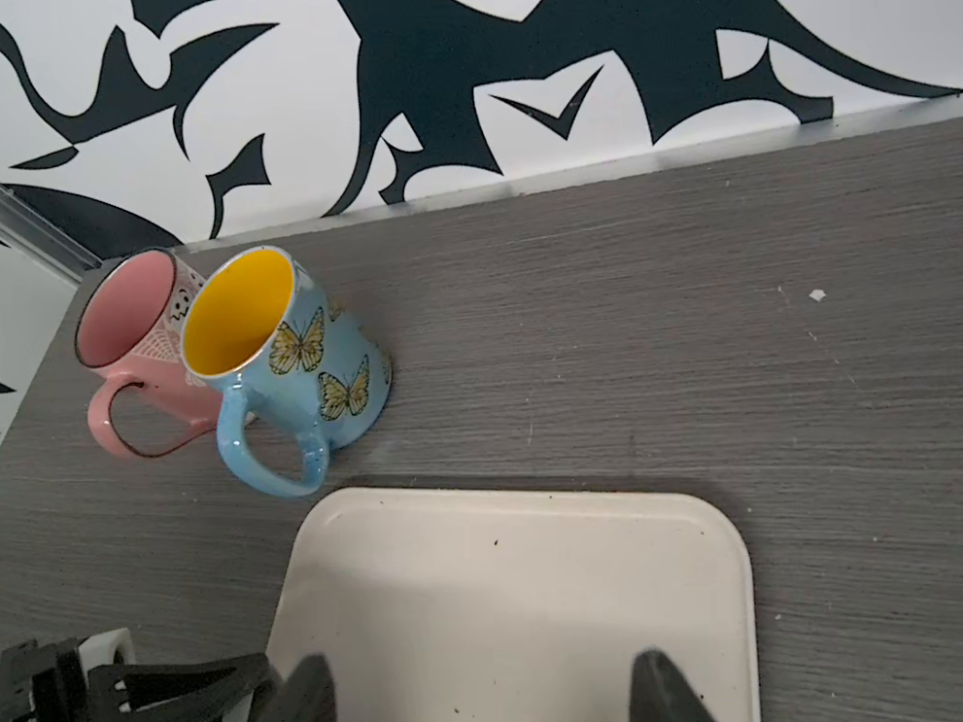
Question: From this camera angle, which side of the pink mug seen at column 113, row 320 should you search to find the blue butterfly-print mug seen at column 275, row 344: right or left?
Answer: right

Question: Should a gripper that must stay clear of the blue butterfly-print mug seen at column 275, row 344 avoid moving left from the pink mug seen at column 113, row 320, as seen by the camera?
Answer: no

